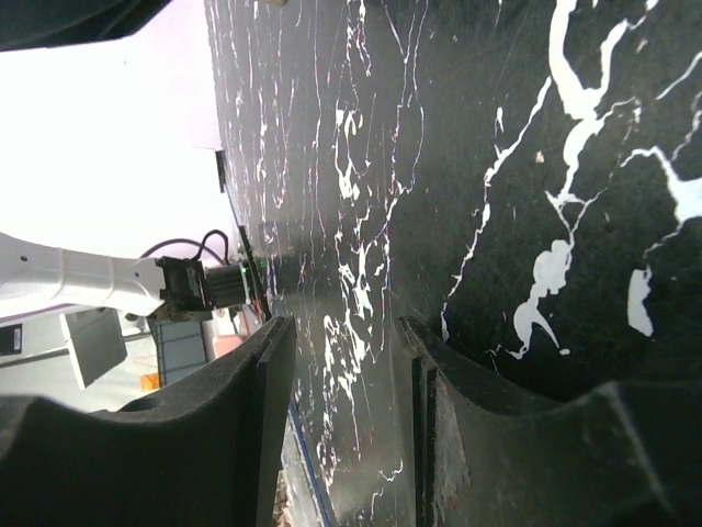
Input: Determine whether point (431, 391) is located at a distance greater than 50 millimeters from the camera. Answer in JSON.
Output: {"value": true}
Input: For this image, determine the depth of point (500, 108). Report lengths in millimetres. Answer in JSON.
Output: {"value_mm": 95}
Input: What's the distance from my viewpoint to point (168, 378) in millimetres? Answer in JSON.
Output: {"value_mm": 2683}
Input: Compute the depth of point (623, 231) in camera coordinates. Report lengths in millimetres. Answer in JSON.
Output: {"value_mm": 73}
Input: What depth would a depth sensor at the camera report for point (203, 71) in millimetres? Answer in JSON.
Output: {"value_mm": 700}
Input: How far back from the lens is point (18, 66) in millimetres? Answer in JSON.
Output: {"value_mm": 619}
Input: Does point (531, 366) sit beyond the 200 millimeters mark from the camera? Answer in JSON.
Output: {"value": false}
